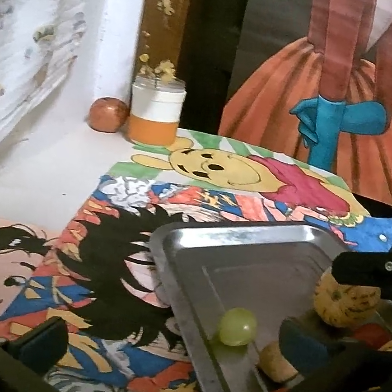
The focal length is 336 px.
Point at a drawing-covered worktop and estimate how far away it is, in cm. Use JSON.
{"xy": [34, 188], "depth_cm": 33.9}
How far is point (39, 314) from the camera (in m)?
0.198
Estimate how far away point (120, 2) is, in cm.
47.7
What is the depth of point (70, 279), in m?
0.235
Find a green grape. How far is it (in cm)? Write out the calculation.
Position in the image: (237, 326)
Opposite edges: (235, 347), (239, 308)
Size in pixels = sqrt((239 - 235)^2 + (347 - 308)^2) = 39 px
Physical size: about 2.6 cm
Depth = focal length * physical size / size in pixels = 336 * 2.6 / 39 = 22.4 cm
